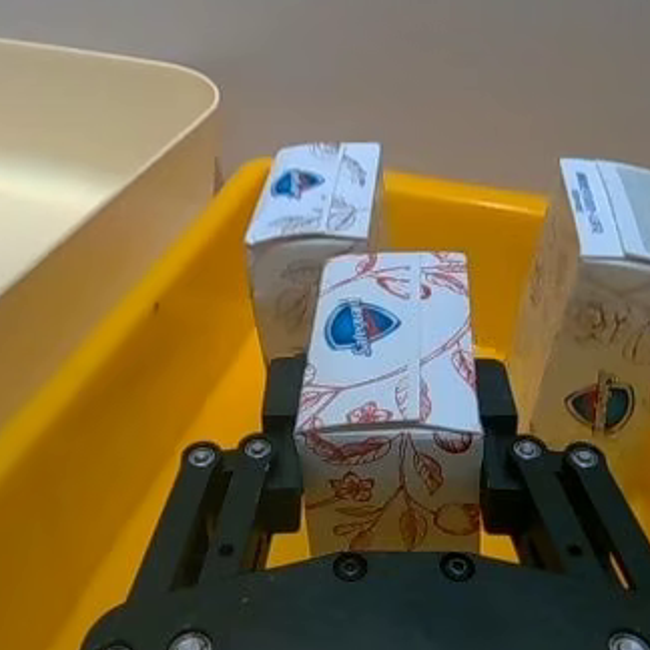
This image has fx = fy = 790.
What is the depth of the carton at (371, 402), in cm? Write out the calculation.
Real span ≈ 3.4 cm
Edge pixels: (299, 405), (473, 400)
Apparent span = √((473 - 299)² + (405 - 400)²) = 174 px
Depth = focal length · real span / apparent span = 790 · 3.4 / 174 = 15.4 cm
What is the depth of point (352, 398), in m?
0.153
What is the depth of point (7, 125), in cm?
43.4
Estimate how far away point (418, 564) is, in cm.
12.0
